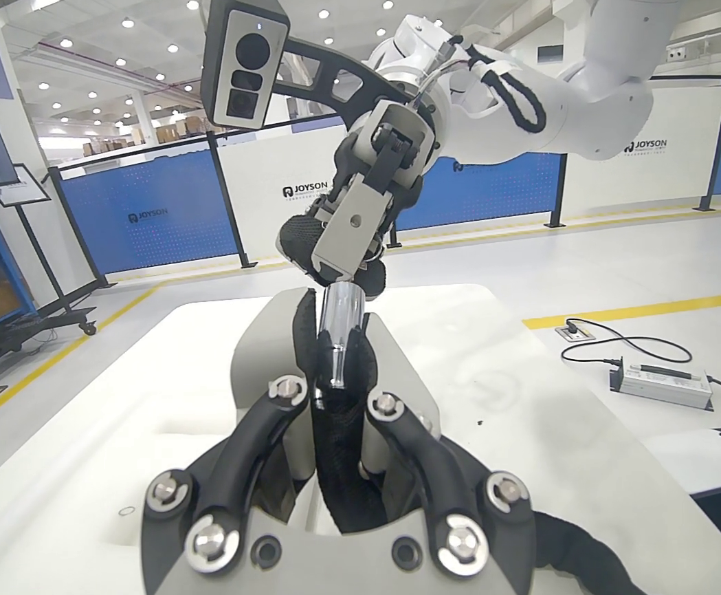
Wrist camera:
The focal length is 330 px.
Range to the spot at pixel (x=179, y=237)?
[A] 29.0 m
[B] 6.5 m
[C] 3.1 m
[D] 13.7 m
C
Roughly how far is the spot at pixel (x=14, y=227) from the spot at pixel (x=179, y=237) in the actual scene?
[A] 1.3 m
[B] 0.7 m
A
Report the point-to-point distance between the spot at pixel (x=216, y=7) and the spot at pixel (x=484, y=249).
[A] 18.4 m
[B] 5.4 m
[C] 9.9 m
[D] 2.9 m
D
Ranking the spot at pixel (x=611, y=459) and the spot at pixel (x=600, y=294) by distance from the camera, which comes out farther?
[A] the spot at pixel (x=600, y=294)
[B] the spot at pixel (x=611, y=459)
A
